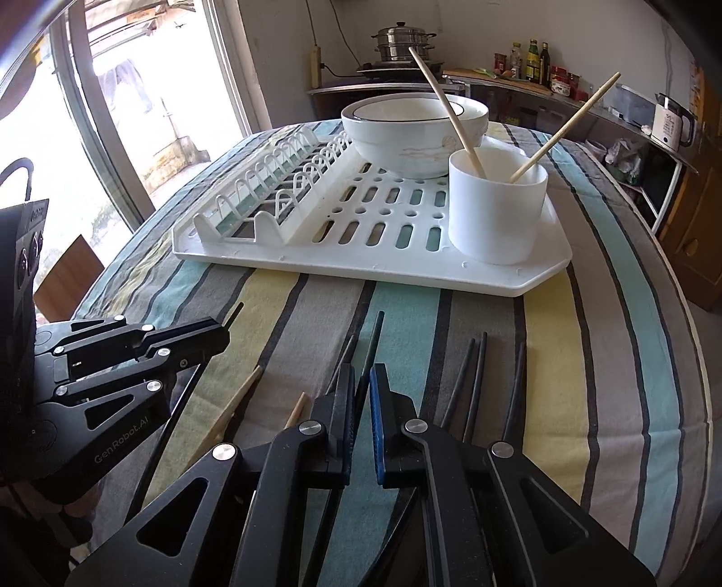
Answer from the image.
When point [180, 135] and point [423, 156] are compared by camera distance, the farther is point [180, 135].
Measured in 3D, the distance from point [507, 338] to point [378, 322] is 8.1 centimetres.
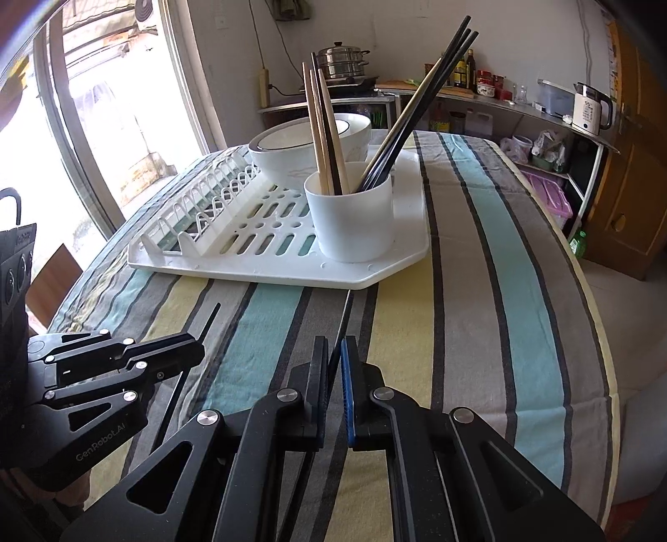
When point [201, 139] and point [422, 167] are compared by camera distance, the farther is point [201, 139].
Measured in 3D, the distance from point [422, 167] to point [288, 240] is 23.1 centimetres.
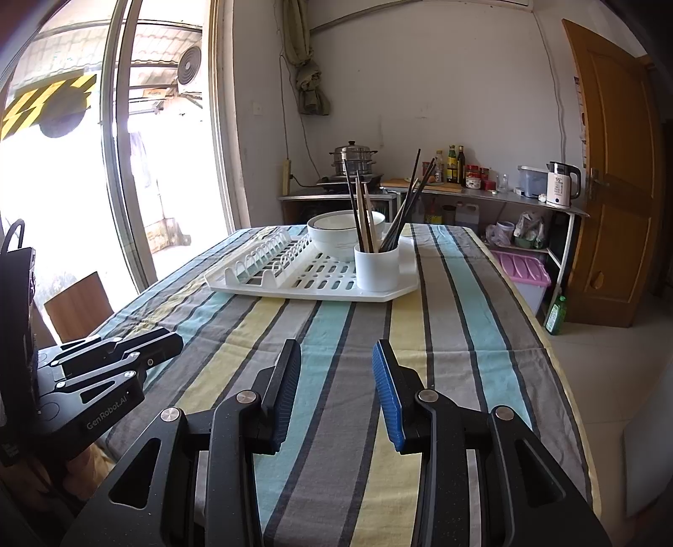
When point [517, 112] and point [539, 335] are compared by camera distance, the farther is point [517, 112].
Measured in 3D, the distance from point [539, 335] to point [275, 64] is 187.3 centimetres.
